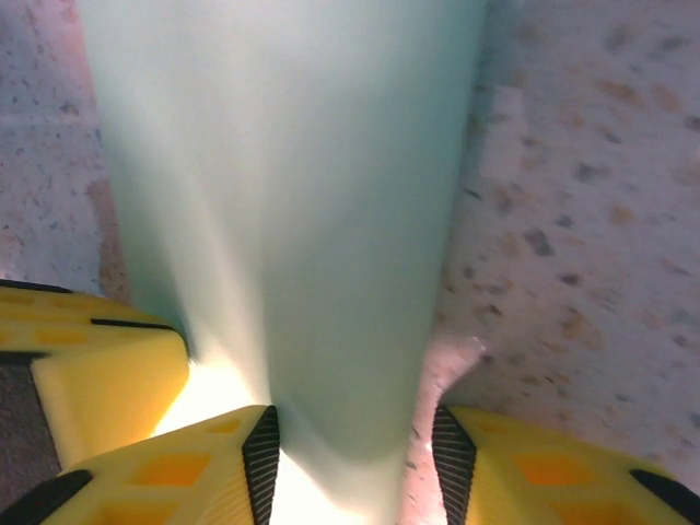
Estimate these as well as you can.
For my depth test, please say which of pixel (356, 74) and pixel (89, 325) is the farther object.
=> Pixel (89, 325) is the farther one.
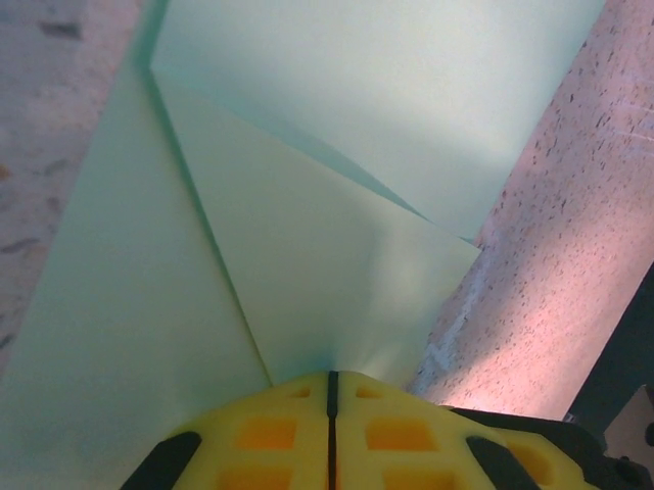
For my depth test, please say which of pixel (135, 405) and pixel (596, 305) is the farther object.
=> Pixel (596, 305) is the farther one.
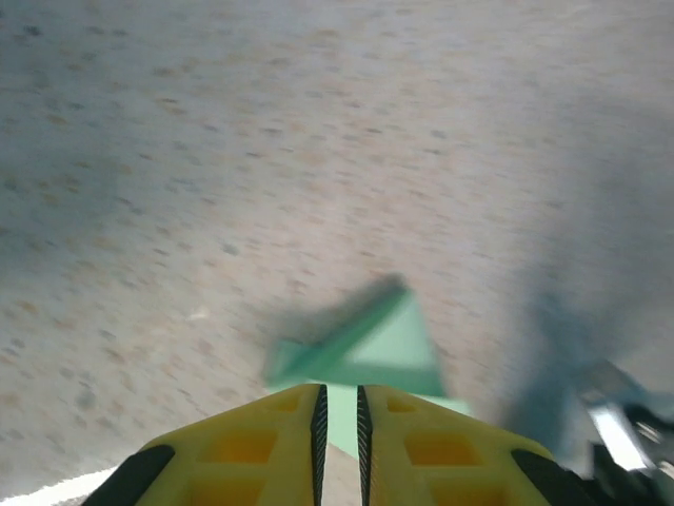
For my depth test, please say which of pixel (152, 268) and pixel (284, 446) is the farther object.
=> Pixel (152, 268) is the farther one.
